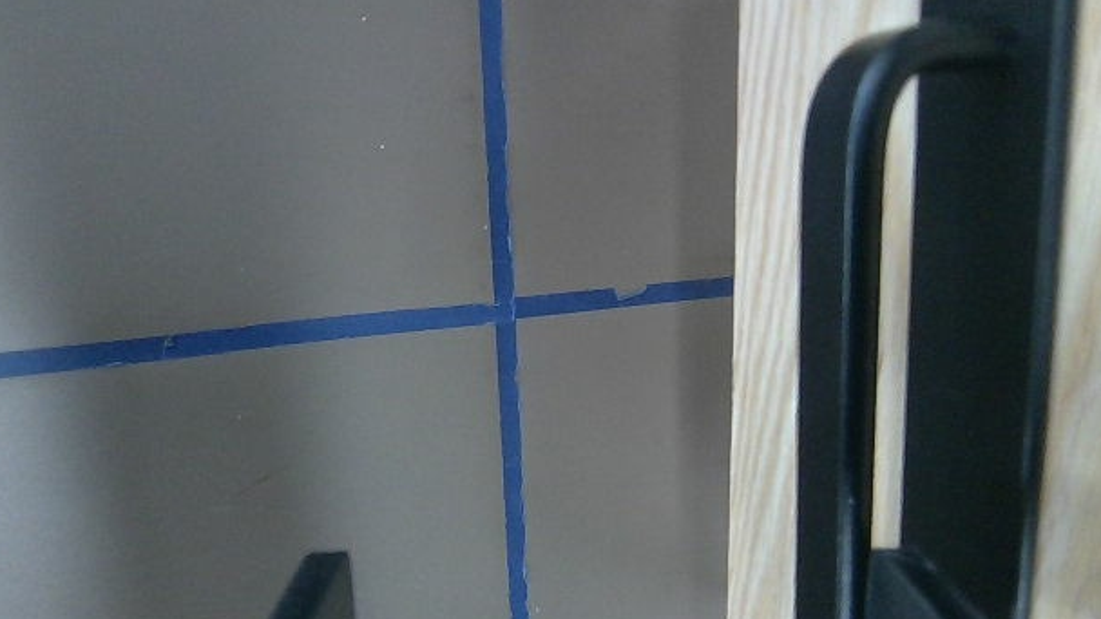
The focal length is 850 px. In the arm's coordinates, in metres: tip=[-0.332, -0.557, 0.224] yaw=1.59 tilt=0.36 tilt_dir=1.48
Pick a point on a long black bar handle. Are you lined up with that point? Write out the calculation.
Long black bar handle: at (853, 98)
Where the gripper would land: (401, 342)
Error right in the picture ≈ 0.028 m
Error up in the picture ≈ 0.083 m
Picture right, in the arm's axes = (cos(yaw), sin(yaw)) = (cos(1.59), sin(1.59)) = (-0.019, 1.000)
Picture up, in the arm's axes = (-sin(yaw), cos(yaw)) = (-1.000, -0.019)
Move = error right * picture right + error up * picture up = 0.028 * (-0.019, 1.000) + 0.083 * (-1.000, -0.019) = (-0.084, 0.026) m
New position = tip + move = (-0.332, -0.557) + (-0.084, 0.026) = (-0.416, -0.531) m
Distance to move = sqrt((-0.084)^2 + 0.026^2) = 0.088 m
Lined up (within 0.02 m)? 0.088 >= 0.02, so no
